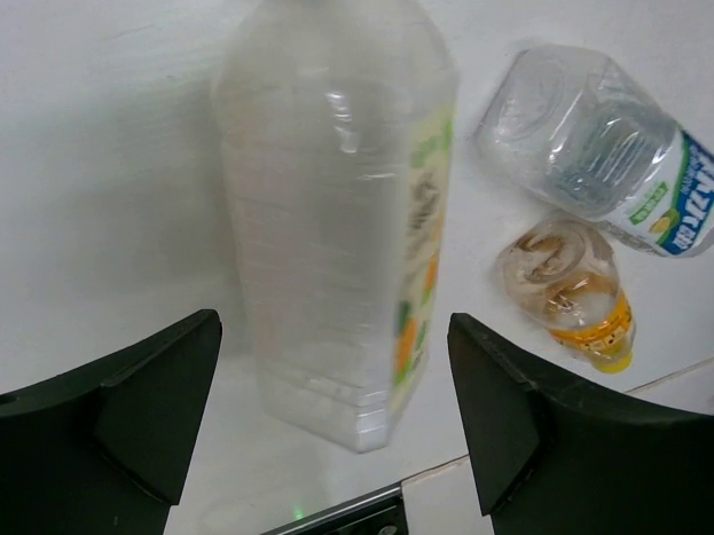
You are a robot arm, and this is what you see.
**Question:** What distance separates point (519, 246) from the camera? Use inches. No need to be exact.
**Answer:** The depth is 12 in.

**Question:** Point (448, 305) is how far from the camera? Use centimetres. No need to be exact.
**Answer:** Looks like 32 cm.

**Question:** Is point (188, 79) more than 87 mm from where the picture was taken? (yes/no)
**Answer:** Yes.

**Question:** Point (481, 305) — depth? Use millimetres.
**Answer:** Around 335 mm.

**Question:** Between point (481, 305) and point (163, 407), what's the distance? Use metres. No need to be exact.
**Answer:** I get 0.27 m.

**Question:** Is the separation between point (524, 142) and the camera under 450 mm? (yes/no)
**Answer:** Yes.

